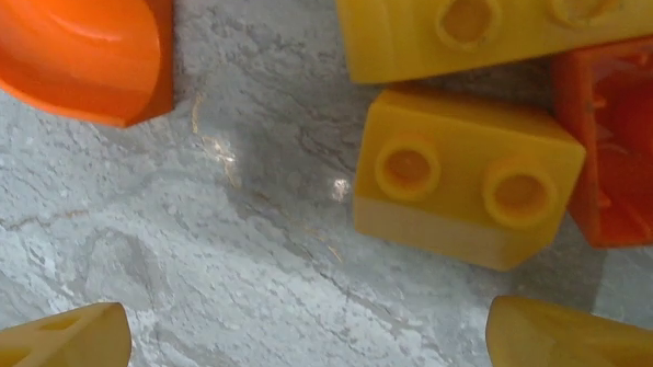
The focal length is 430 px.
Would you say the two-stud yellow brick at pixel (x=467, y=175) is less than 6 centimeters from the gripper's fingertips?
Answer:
Yes.
